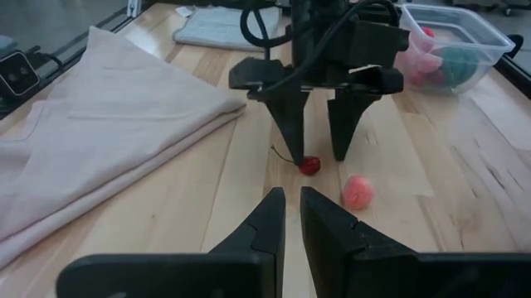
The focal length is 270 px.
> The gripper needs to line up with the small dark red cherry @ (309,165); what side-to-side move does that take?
Right by 1.3 in
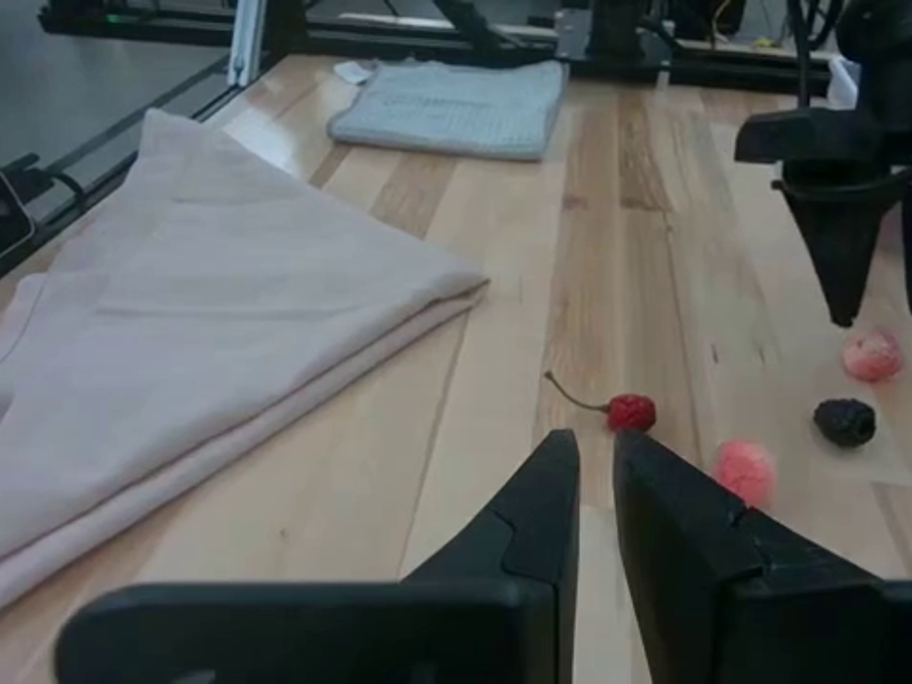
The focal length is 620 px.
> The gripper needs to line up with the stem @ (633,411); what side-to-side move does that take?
Right by 1.3 in
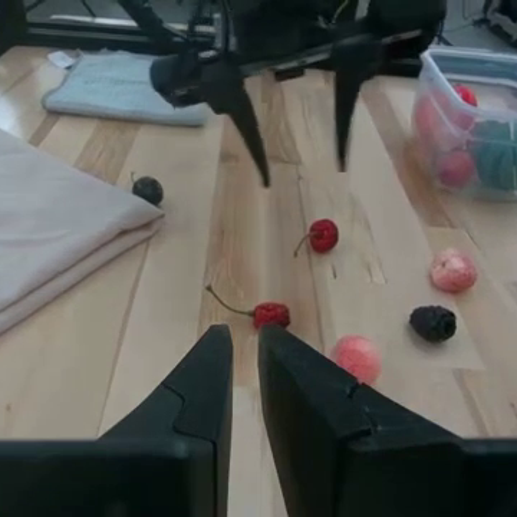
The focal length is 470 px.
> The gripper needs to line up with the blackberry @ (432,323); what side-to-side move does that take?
Right by 5.1 in
